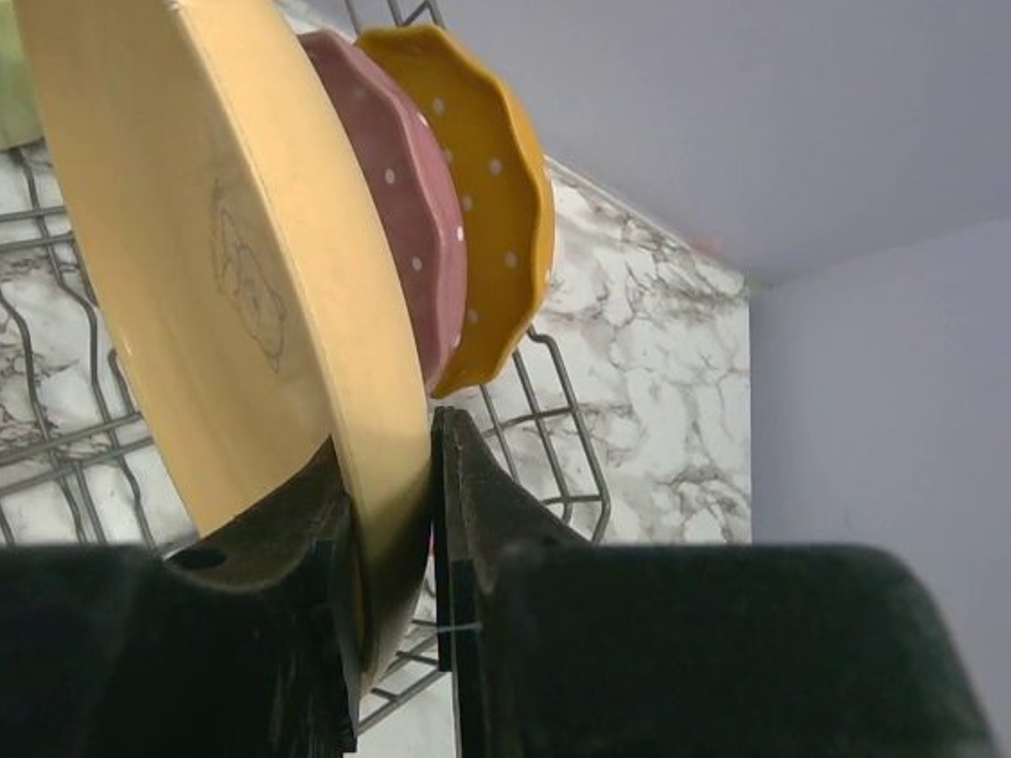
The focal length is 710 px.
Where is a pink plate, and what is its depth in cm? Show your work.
Location: (394, 142)
Endpoints: (353, 47), (459, 339)
Size in pixels = √((459 - 353)² + (339 - 47)²) = 311 px
True size ≈ 12.8 cm
Distance = focal length × true size / size in pixels = 710 × 12.8 / 311 = 29.2 cm
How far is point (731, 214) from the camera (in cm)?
66.6
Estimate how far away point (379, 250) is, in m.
0.100
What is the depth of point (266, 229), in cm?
8.8
